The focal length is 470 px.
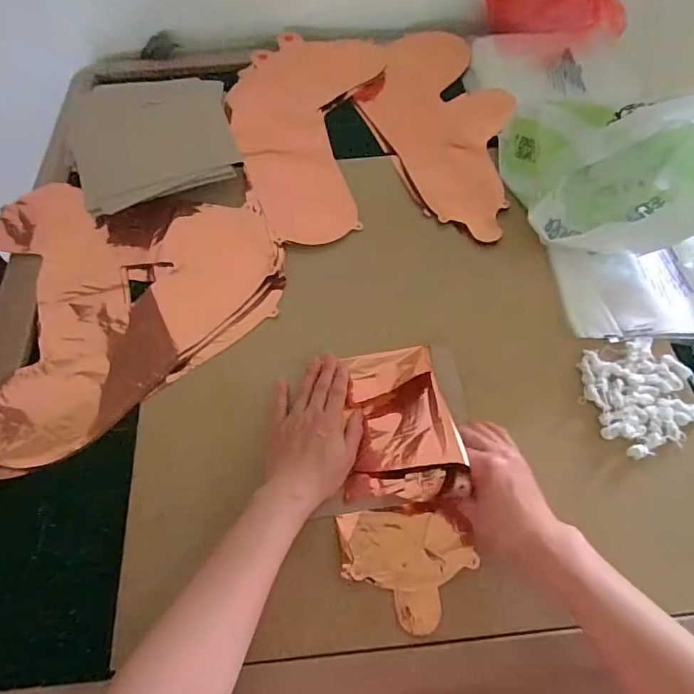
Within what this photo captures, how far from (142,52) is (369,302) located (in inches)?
24.03

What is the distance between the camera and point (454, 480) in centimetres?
40.5

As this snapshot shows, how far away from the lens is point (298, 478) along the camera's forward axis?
1.437ft

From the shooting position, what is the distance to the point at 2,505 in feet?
1.563

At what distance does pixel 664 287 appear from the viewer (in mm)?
570

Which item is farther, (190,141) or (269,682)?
(190,141)

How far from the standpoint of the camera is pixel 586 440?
505 mm

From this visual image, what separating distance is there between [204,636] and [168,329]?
0.330 meters

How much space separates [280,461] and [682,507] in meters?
0.393

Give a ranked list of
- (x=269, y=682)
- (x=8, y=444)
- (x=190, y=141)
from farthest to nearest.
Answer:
(x=190, y=141) → (x=8, y=444) → (x=269, y=682)

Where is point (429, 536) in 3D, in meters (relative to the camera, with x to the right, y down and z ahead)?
(0.077, 0.177, 0.443)

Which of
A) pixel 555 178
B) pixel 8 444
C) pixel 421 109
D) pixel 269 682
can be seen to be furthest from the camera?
pixel 421 109

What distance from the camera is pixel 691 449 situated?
1.572 ft

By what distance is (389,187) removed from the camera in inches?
25.36

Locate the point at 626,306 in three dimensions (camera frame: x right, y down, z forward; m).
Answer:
(0.330, -0.048, 0.557)

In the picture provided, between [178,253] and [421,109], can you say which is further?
[421,109]

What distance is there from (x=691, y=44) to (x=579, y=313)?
1.058 m

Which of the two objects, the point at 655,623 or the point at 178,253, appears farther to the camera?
the point at 178,253

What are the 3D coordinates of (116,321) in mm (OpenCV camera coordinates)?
(-274, -30, 556)

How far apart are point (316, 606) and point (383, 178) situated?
1.720 feet

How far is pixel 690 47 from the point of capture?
3.715 feet

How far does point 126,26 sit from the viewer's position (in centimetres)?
77.0

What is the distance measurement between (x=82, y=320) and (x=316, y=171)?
14.18 inches
